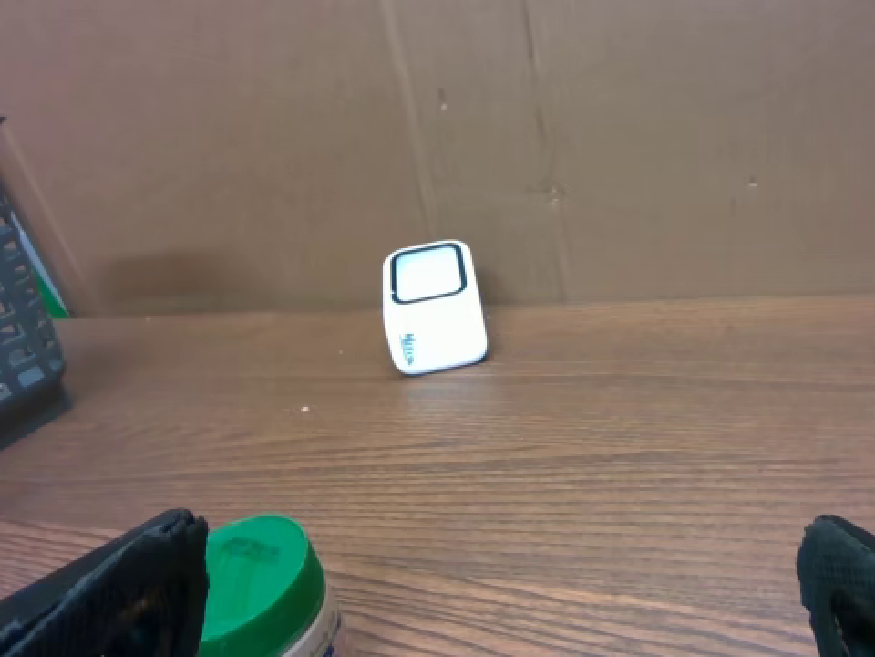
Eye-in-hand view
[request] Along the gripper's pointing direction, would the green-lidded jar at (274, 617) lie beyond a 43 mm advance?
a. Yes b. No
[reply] a. Yes
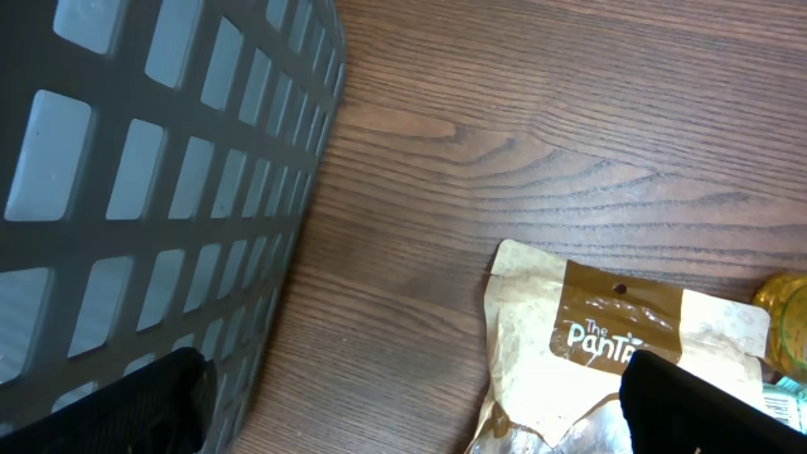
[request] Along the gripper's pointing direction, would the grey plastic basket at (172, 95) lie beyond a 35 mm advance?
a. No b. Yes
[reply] b. Yes
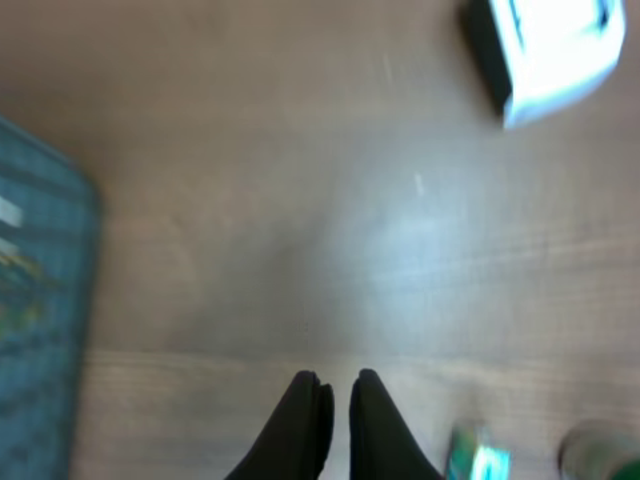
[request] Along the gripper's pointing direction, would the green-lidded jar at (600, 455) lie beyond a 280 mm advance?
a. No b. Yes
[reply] a. No
